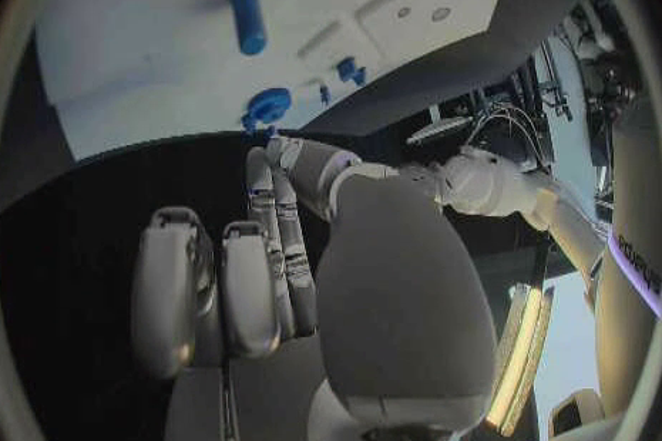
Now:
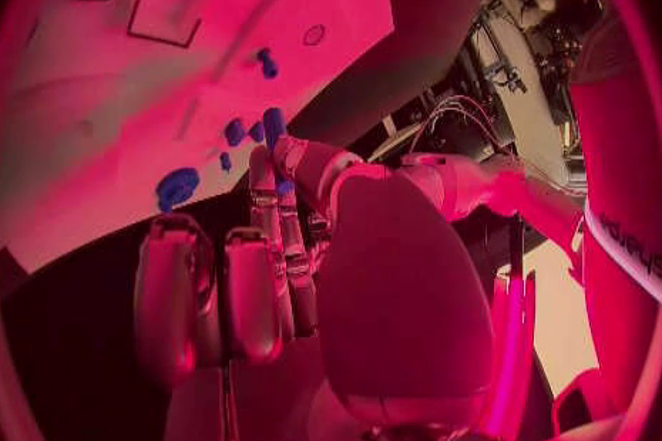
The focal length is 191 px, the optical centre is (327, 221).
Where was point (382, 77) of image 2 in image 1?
[458, 65]
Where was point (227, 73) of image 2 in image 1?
[370, 14]
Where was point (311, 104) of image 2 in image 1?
[401, 69]
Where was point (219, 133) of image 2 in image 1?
[334, 64]
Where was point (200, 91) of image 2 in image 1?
[342, 19]
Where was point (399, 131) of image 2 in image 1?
[442, 120]
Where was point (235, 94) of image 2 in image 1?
[364, 35]
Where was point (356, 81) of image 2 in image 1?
[440, 62]
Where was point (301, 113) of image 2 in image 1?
[390, 74]
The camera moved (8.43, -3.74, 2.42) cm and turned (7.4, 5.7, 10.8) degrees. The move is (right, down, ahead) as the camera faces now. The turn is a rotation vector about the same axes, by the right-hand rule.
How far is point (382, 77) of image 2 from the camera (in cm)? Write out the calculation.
Match in image 1: (458, 65)
Lens distortion: too large to triangulate
Depth by eye: about 32.3 cm
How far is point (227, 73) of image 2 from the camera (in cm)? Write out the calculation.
Match in image 1: (370, 14)
Lens distortion: too large to triangulate
Depth by eye: about 13.3 cm
